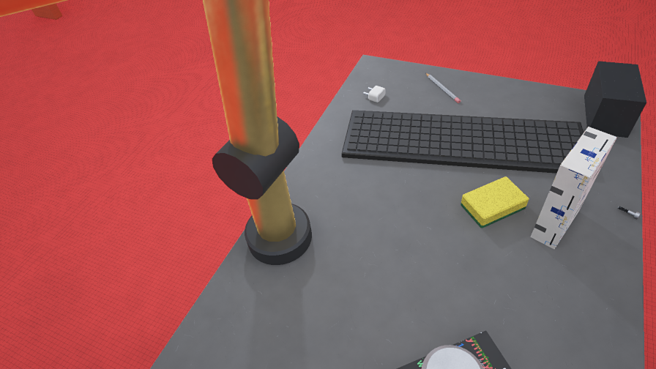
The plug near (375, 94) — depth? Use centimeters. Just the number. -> 94
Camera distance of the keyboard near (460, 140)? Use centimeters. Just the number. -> 83
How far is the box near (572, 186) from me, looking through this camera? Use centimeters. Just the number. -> 59
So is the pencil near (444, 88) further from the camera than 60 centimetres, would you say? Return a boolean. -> True
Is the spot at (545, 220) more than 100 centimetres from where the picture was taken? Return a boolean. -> False
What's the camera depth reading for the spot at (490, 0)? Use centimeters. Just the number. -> 252
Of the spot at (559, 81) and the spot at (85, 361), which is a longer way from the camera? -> spot at (559, 81)
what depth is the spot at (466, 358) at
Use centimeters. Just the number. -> 38
